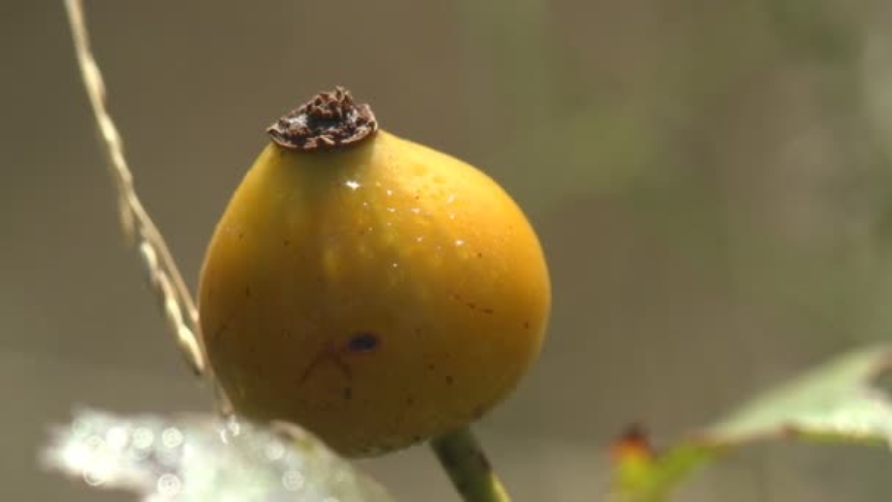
- Tell me the width of the yellow fruit at x=370, y=285 in the real world. Measure in millimetres. Roughly is fine.
- 19 millimeters
